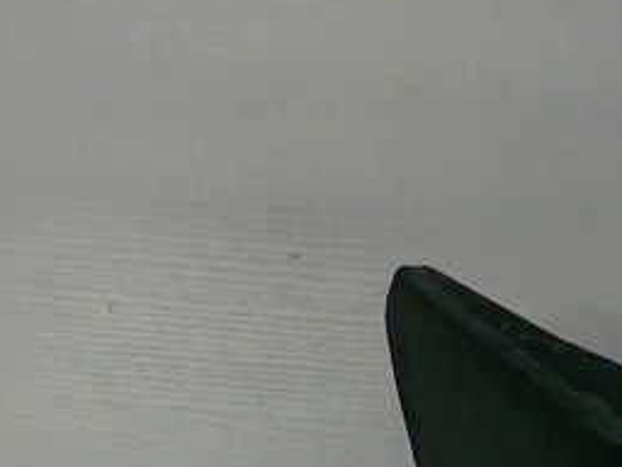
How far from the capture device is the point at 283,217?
0.38m

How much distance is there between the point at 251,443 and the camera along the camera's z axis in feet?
1.18

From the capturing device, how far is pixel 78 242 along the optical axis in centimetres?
37.4

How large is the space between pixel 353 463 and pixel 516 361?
26.4 centimetres

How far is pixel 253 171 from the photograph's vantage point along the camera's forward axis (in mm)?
385

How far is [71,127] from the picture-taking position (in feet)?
1.26

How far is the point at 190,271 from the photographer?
1.228ft

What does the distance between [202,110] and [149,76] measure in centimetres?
2.7

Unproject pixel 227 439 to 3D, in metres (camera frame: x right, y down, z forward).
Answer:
(-0.032, 0.077, 0.360)

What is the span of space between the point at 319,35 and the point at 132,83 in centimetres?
8.1

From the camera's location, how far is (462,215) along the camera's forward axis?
386 mm

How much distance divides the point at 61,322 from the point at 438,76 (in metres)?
0.18

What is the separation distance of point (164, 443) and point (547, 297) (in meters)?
0.15

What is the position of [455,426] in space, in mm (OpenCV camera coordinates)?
(17, 24, 125)

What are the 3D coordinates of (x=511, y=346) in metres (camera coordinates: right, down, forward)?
(0.022, 0.012, 0.112)

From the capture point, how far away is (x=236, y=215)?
381mm

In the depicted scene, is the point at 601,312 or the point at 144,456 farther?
the point at 601,312

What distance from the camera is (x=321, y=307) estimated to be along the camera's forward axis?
374 millimetres

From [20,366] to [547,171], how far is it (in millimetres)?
220
